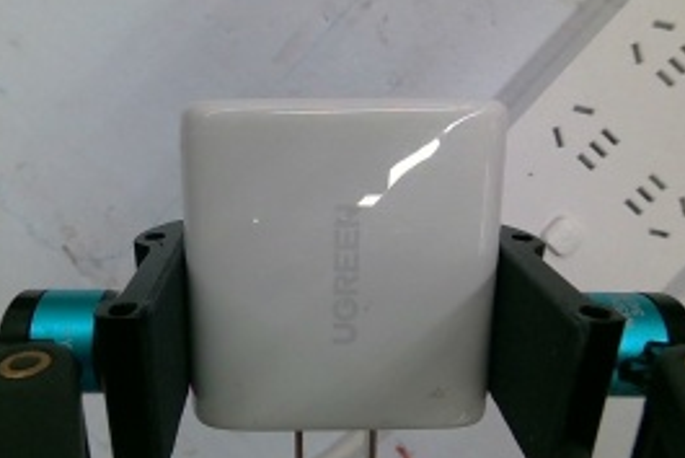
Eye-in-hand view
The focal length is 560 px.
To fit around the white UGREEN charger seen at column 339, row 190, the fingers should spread 4.9 cm.
